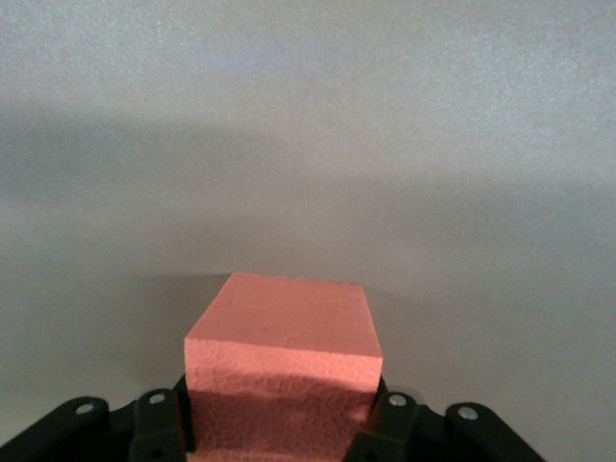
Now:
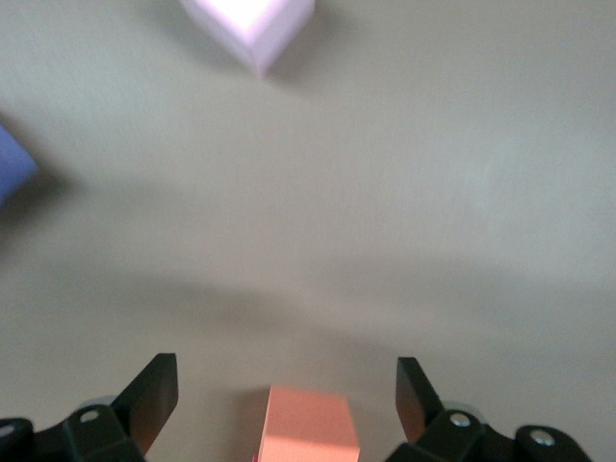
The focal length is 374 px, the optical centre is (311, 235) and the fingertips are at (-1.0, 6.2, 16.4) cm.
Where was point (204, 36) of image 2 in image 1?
out of view
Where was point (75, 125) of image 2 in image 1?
out of view
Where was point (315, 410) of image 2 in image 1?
[302, 302]
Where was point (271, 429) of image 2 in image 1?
[208, 326]
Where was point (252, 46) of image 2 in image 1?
out of view
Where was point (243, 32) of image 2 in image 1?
out of view
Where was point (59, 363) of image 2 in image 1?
out of view
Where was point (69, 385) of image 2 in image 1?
out of view
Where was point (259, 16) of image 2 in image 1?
out of view
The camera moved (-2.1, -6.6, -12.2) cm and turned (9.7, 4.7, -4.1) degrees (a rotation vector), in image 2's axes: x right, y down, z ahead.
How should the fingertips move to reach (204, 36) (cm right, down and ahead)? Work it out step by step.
In image 1: out of view, so can't triangulate
Depth by eye: about 24.7 cm
Right of the camera: about -7.1 cm
Down from the camera: about -13.3 cm
From the fingertips = (right, down, depth) - fingertips = (-7.1, -13.3, 24.7) - (-1.0, 6.2, 16.4) = (-6.1, -19.5, 8.3) cm
Is that point where the fingertips would close? no
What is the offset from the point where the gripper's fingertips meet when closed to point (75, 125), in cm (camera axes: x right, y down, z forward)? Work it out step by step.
In image 1: out of view, so can't triangulate
Depth by eye: about 25.0 cm
Right of the camera = (x - centre x) * depth / focal length = (75 - 311) * 25.0 / 374 = -15.8 cm
Down from the camera = (y - centre y) * depth / focal length = (125 - 235) * 25.0 / 374 = -7.4 cm
From the fingertips = (right, down, depth) - fingertips = (-15.8, -7.4, 25.0) - (-1.0, 6.2, 16.4) = (-14.8, -13.6, 8.6) cm
Is that point where the fingertips would close? no
